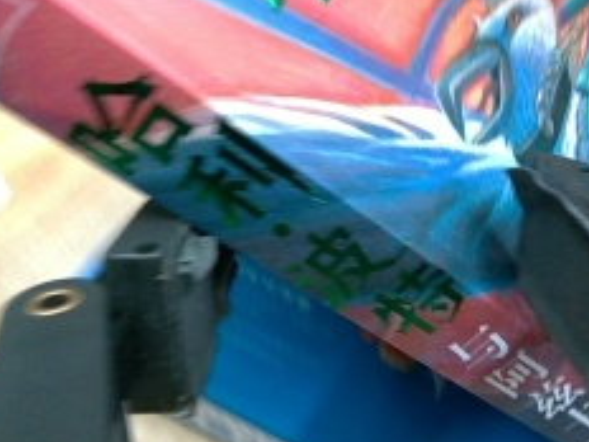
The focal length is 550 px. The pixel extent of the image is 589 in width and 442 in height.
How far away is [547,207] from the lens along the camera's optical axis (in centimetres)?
7.9

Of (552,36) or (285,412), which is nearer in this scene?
(552,36)

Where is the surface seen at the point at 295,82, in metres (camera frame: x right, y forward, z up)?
(0.000, 0.085, 0.021)

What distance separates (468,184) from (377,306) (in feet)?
0.089

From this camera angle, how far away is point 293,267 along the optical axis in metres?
0.090

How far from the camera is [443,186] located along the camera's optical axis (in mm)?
93

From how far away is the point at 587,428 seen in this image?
103 millimetres

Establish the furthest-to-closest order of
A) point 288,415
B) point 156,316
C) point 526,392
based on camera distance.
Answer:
1. point 288,415
2. point 526,392
3. point 156,316

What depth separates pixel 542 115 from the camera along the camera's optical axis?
112 mm

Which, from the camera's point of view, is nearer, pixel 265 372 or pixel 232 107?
pixel 232 107

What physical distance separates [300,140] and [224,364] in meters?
0.112

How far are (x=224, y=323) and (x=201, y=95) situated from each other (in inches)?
4.62

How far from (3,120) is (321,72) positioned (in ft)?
0.781

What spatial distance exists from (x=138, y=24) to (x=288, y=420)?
0.124 metres

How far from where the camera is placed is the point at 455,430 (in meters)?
0.171

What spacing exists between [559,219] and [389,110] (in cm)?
3.3

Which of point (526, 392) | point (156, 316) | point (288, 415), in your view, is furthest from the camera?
point (288, 415)

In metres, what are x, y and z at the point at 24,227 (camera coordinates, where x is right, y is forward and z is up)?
(-0.111, 0.236, -0.002)

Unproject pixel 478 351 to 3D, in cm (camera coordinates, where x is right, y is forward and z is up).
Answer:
(3.3, 9.6, -2.3)

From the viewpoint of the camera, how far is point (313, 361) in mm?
180

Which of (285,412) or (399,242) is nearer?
(399,242)

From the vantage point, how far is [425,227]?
0.088 metres

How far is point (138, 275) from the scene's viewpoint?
71 millimetres
